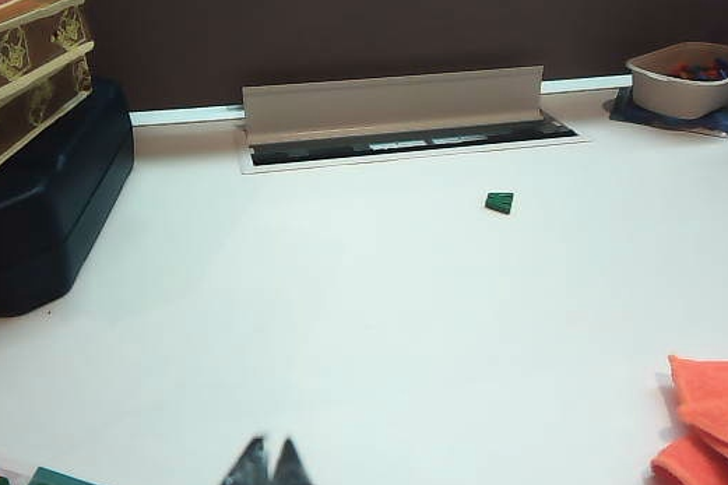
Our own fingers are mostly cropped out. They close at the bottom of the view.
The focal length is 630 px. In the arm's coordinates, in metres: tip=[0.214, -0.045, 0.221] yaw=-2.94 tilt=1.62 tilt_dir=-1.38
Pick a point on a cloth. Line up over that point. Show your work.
Cloth: at (718, 453)
Spot straight below the gripper: below the picture
Offset right in the picture ≈ 0.200 m
Offset up in the picture ≈ 0.174 m
Picture right, in the arm's axes = (cos(yaw), sin(yaw)) = (cos(-2.94), sin(-2.94)) = (-0.980, -0.200)
Picture up, in the arm's axes = (-sin(yaw), cos(yaw)) = (0.200, -0.980)
Move = offset right × picture right + offset up × picture up = 0.200 × (-0.980, -0.200) + 0.174 × (0.200, -0.980) = (-0.161, -0.211) m
Goal = tip + move = (0.214, -0.045) + (-0.161, -0.211) = (0.053, -0.256) m
Distance to move = √((-0.161)² + (-0.211)²) = 0.265 m
Already lined up (within 0.02 m)? 0.265 ≥ 0.02, so no
